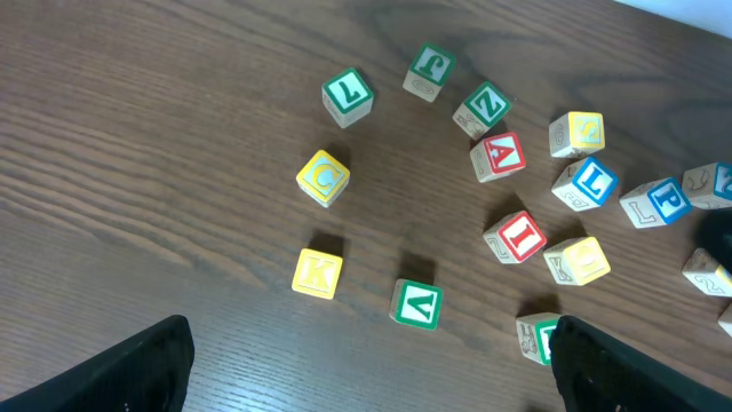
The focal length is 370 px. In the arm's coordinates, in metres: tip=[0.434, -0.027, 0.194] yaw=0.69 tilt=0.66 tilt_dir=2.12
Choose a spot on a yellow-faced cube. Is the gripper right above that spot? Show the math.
Yellow-faced cube: at (318, 264)
Where the gripper would land: (339, 297)
Error right in the picture: about -0.015 m
Error up in the picture: about 0.024 m
Picture right, in the arm's axes = (cos(yaw), sin(yaw)) = (cos(0.69), sin(0.69)) = (0.771, 0.637)
Picture up, in the arm's axes = (-sin(yaw), cos(yaw)) = (-0.637, 0.771)
Move = error right * picture right + error up * picture up = -0.015 * (0.771, 0.637) + 0.024 * (-0.637, 0.771) = (-0.027, 0.009) m
Goal = tip + move = (0.434, -0.027) + (-0.027, 0.009) = (0.407, -0.018) m
Distance to move = sqrt((-0.027)^2 + 0.009^2) = 0.028 m
Lined up (within 0.02 m)? 0.028 >= 0.02, so no
